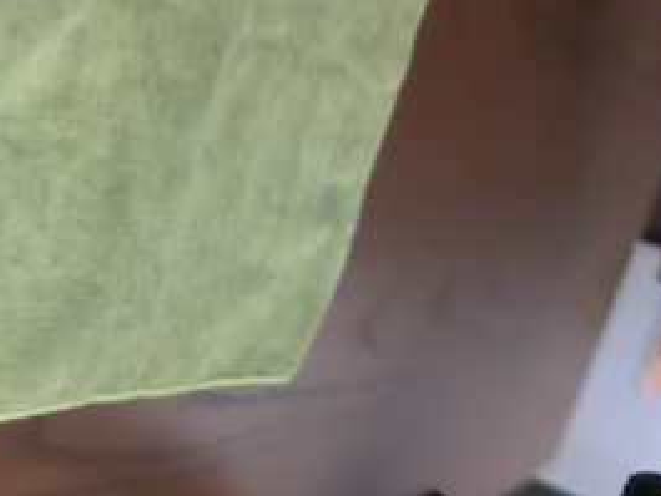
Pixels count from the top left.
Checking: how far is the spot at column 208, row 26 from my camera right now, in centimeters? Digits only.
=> 29.3
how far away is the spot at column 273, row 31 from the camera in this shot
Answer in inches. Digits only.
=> 12.8
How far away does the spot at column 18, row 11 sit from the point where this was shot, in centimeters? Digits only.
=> 22.7
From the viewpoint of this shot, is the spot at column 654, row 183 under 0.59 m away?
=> No
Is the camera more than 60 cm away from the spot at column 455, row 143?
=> No
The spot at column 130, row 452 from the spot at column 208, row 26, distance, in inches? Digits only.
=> 7.1
